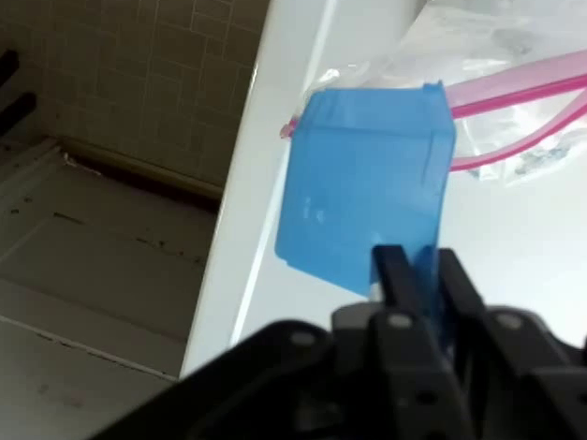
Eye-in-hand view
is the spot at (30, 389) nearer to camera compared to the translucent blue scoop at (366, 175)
No.
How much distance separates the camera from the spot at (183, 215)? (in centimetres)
Approx. 156.3 centimetres.
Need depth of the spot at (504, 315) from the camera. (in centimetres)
Approx. 13.0 centimetres.
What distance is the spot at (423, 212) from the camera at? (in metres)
Approx. 0.170 metres.
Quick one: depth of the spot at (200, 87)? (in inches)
Approx. 57.5 inches.
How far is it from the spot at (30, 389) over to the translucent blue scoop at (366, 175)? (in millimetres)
Approx. 994 millimetres.
